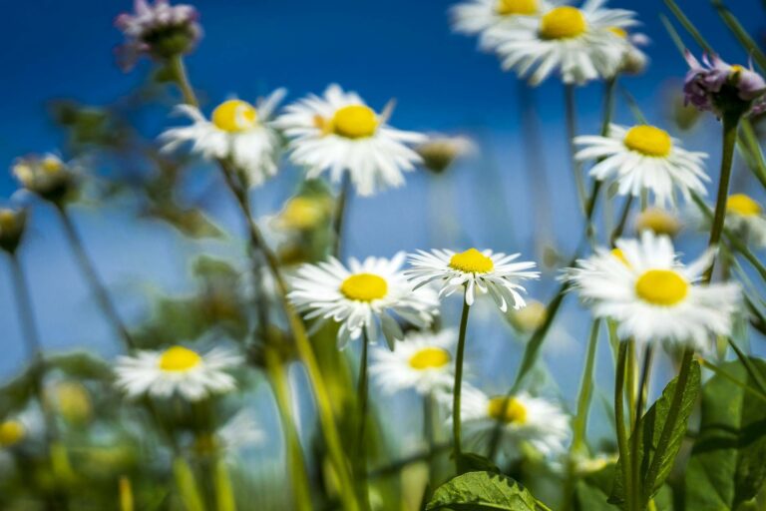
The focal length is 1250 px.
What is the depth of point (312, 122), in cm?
28.2
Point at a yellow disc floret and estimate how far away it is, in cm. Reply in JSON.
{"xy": [661, 287], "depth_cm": 17.9}
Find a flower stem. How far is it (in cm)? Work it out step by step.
Location: (458, 385)
Edge pixels: (456, 471), (464, 295)
Span in the image = sqrt((464 - 456)^2 + (471 - 295)^2) = 176 px
Actual span ≈ 3.0 cm
Distance = focal length * actual span / span in the image = 1250 * 3.0 / 176 = 21.3 cm
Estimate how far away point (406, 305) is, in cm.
23.7
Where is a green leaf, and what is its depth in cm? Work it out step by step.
Location: (654, 435)
Edge pixels: (621, 504), (697, 363)
Span in the image = sqrt((697 - 621)^2 + (504 - 363)^2) = 160 px
Actual span ≈ 2.6 cm
Distance = focal length * actual span / span in the image = 1250 * 2.6 / 160 = 20.3 cm
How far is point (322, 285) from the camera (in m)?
0.247
